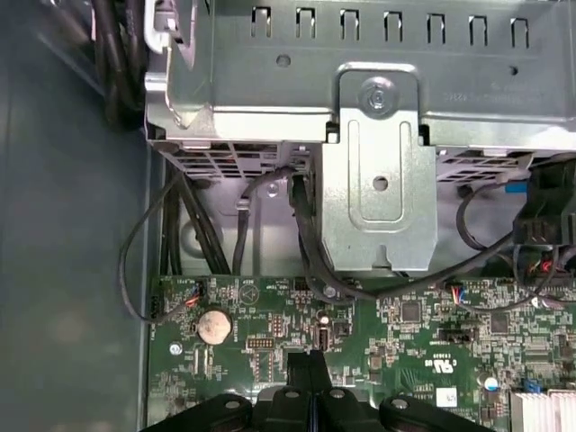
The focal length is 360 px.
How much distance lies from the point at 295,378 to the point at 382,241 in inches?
2.45

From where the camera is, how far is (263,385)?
21.8cm

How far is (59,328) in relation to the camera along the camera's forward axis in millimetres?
130

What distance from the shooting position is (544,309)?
0.753 ft

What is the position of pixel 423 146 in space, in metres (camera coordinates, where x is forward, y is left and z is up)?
(0.150, -0.058, 0.031)

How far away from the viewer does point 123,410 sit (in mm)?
188

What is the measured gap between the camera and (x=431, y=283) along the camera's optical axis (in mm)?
219

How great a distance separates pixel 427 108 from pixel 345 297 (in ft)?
0.40

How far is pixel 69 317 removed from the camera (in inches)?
5.37

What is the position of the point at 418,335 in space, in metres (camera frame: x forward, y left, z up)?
(0.225, -0.084, -0.073)

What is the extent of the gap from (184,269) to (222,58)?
0.464ft

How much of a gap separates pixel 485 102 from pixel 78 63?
16.9cm

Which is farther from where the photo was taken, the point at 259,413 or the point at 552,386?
the point at 552,386

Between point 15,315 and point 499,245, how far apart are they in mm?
234

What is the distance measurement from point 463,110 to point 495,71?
0.02 meters

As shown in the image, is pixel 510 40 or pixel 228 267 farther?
pixel 228 267

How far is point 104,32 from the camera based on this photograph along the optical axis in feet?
0.39

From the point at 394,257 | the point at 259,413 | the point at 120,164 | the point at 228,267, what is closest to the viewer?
the point at 259,413

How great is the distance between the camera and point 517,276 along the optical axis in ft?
0.72

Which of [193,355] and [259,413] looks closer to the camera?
[259,413]

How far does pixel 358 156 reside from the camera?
148 mm

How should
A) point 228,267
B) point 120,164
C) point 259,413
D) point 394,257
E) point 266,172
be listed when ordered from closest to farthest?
point 259,413
point 394,257
point 120,164
point 266,172
point 228,267

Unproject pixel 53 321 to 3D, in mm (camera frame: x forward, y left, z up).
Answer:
(126, 83, -36)
